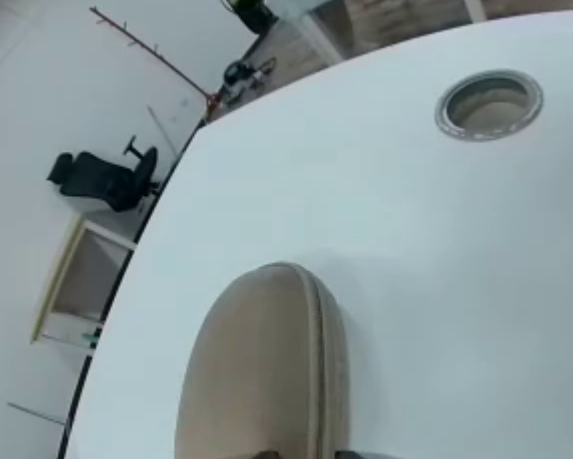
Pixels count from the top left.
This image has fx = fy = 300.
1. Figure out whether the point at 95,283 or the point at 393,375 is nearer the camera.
the point at 393,375
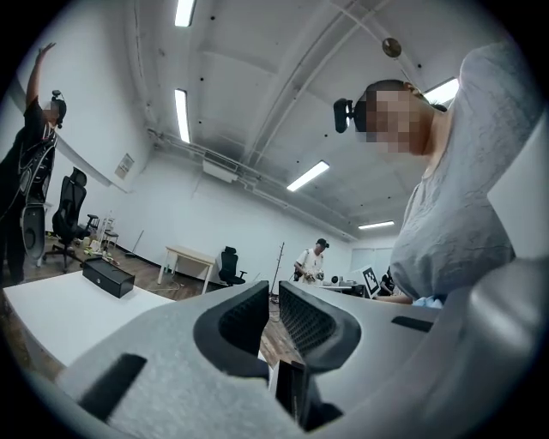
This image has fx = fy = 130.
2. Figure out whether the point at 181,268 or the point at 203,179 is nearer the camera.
the point at 181,268
